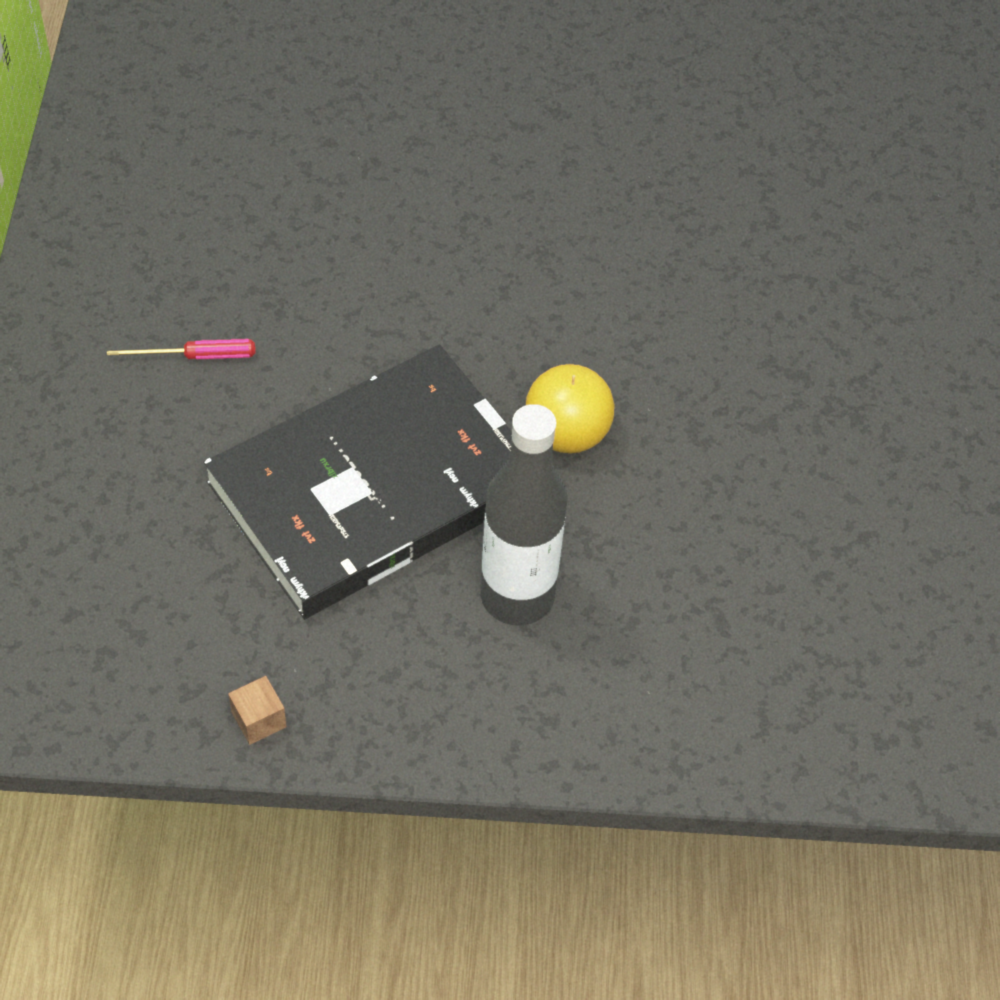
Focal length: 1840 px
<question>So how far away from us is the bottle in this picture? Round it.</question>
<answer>4 ft</answer>
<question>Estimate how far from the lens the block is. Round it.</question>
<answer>4 ft</answer>
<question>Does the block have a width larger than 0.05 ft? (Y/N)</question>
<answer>Y</answer>
